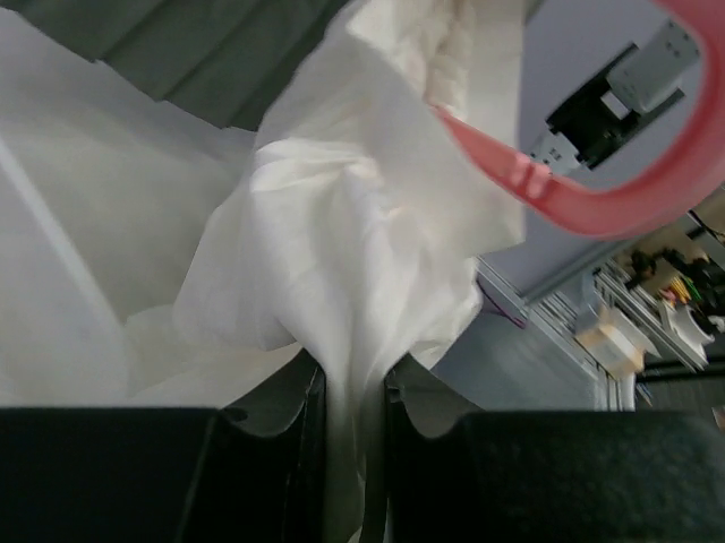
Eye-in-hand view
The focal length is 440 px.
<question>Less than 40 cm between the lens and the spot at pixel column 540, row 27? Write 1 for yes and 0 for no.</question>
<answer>0</answer>
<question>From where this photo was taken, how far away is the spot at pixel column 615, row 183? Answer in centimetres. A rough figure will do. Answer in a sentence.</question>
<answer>The z-distance from the camera to the spot at pixel column 615, row 183 is 77 cm.</answer>
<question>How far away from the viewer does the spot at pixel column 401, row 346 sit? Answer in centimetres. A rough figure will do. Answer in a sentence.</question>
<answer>The estimated depth of the spot at pixel column 401, row 346 from the camera is 11 cm.</answer>
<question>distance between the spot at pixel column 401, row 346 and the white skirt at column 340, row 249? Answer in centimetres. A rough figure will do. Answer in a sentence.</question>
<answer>In the real scene, the spot at pixel column 401, row 346 and the white skirt at column 340, row 249 are separated by 3 cm, point to point.</answer>
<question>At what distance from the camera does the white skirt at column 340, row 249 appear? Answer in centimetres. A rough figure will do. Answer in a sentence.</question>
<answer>Measured from the camera, the white skirt at column 340, row 249 is 13 cm away.</answer>
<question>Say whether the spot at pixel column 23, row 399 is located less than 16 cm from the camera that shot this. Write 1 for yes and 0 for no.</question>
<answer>0</answer>
